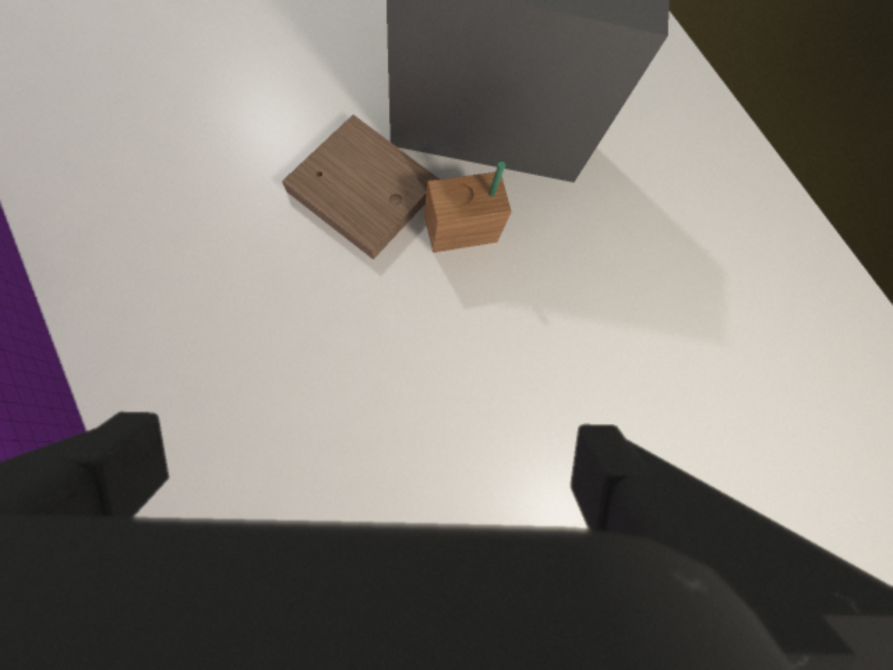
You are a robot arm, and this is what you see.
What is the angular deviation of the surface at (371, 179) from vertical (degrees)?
90°
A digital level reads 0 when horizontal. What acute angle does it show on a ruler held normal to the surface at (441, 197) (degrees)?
90°
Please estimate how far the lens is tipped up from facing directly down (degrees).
16°
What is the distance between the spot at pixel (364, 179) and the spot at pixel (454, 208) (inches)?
4 inches
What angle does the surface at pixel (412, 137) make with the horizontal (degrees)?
90°
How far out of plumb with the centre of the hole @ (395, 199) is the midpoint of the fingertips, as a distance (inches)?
8 inches
